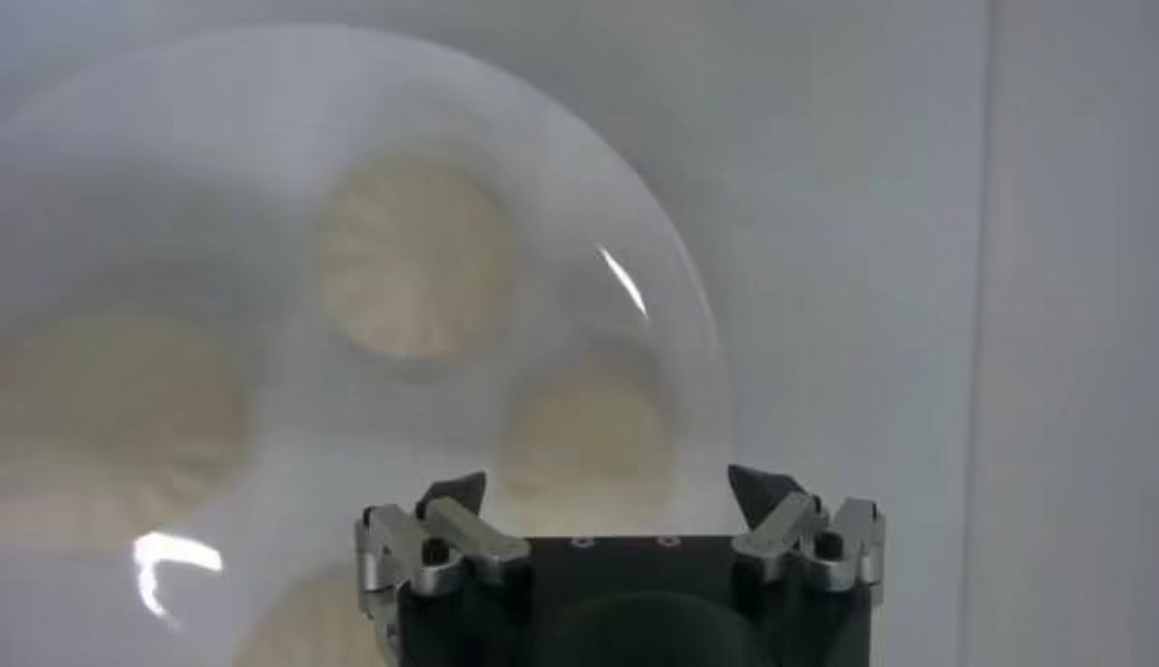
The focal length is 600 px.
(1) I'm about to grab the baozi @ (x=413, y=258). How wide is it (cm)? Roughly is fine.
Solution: About 8 cm.
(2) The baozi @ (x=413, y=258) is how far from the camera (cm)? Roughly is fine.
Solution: About 25 cm.
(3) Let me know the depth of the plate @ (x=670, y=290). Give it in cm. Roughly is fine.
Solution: About 28 cm.
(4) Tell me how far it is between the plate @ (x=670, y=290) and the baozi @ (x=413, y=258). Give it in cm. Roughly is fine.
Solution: About 12 cm.
